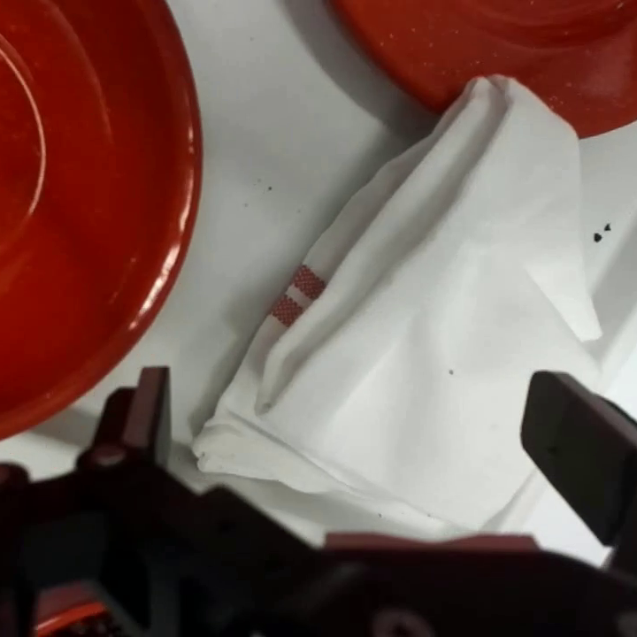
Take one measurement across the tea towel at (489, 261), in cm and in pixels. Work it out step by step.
Physical size: about 17.4 cm
Opposite edges: (331, 492), (576, 135)
Apparent size = sqrt((576 - 331)^2 + (492 - 135)^2) = 433 px
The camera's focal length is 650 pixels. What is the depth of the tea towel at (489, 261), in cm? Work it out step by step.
Distance from the camera = focal length * physical size / apparent size = 650 * 17.4 / 433 = 26.1 cm
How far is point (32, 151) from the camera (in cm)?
22.0
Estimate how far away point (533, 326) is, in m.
0.25
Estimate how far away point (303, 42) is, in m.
0.24
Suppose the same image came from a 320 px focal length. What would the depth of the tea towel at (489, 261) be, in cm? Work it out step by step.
Distance from the camera = focal length * physical size / apparent size = 320 * 17.4 / 433 = 12.9 cm
